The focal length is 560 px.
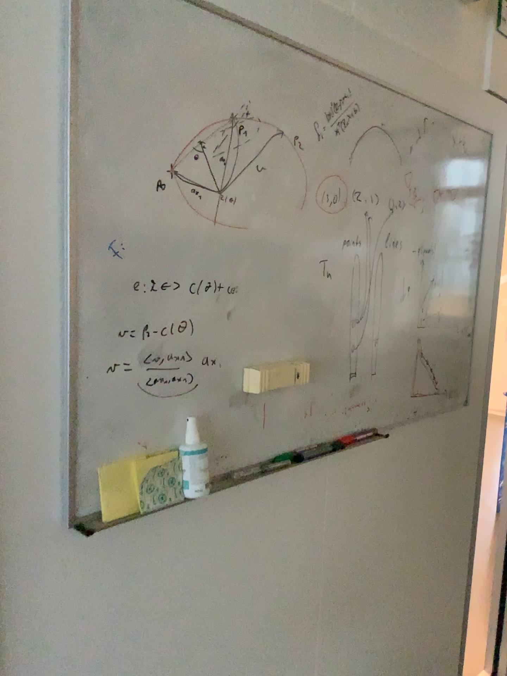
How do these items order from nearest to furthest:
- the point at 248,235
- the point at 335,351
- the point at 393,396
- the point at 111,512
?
the point at 111,512, the point at 248,235, the point at 335,351, the point at 393,396

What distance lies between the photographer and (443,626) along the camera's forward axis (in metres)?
1.71

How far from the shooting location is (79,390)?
2.49 feet

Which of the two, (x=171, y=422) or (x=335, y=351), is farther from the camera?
(x=335, y=351)

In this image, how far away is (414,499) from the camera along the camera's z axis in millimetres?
1493

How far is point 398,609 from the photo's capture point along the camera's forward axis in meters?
1.49

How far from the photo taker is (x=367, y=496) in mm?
1326

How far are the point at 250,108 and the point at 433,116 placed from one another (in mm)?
603

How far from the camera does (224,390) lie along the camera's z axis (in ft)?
3.12

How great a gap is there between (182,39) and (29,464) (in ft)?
2.07

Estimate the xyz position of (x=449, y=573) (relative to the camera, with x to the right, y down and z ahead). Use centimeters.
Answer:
(59, 73, 169)

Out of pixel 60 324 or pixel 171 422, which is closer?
pixel 60 324

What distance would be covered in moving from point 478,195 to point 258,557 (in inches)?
41.7

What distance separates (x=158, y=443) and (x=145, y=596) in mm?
257

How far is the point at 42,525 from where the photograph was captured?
763mm

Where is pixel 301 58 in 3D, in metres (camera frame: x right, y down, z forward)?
(0.09, -0.48, 0.99)

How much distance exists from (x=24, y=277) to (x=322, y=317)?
1.93 feet

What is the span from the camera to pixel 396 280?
1.28 metres

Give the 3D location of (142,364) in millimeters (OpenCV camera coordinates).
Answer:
(-162, 50, 831)

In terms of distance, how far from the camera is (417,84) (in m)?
1.27

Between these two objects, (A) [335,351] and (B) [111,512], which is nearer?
(B) [111,512]

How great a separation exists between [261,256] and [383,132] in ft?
1.44

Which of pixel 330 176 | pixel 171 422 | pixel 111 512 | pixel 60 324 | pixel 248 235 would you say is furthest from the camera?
pixel 330 176
